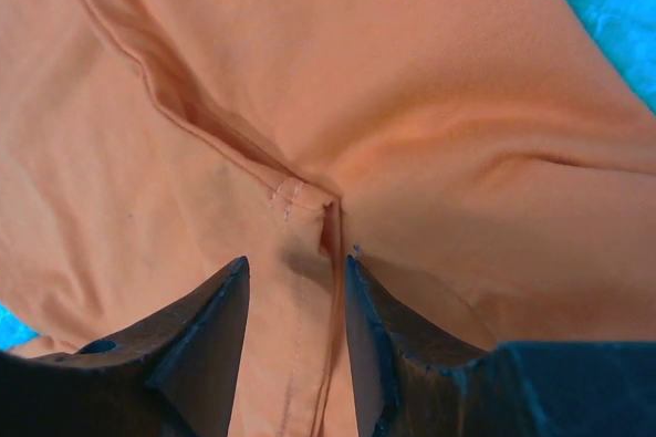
To grasp the cloth at (391, 84), the jaws have to slide right.
